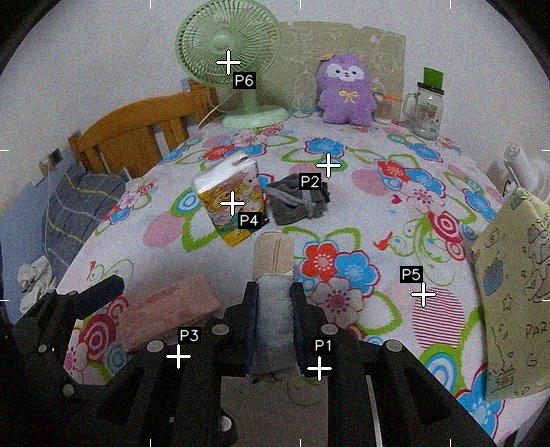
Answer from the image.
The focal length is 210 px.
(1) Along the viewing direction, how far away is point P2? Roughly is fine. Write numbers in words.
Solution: two hundred eighty-seven millimetres
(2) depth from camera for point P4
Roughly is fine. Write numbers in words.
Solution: one hundred sixty-three millimetres
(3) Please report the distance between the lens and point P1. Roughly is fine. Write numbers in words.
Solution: sixty-five millimetres
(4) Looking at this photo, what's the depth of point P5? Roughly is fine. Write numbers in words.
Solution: one hundred forty millimetres
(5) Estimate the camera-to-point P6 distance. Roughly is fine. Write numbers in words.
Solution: two hundred ninety-six millimetres
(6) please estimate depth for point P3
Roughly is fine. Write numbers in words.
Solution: sixty-five millimetres
